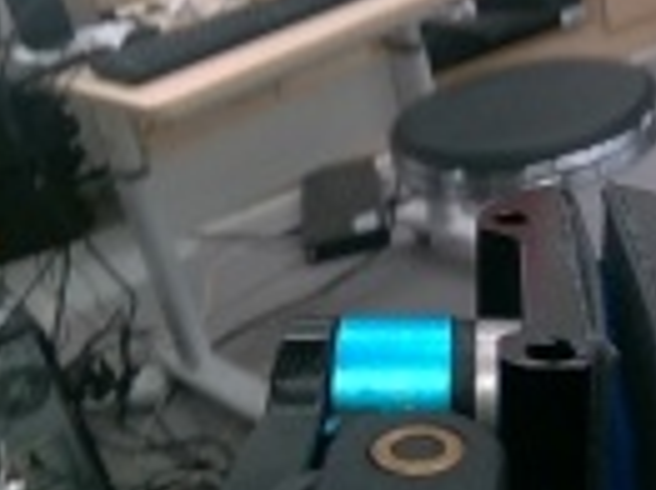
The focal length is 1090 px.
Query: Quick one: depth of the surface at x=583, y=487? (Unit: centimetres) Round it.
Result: It's 8 centimetres away.
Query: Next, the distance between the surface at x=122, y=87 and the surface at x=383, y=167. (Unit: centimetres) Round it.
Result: About 125 centimetres apart.
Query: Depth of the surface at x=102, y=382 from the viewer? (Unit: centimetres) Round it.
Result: About 200 centimetres from the camera.
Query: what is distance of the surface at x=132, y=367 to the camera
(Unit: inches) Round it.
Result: It's about 80 inches away.
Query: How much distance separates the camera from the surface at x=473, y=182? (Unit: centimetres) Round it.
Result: Roughly 114 centimetres.
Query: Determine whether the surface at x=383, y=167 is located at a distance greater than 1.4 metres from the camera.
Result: yes
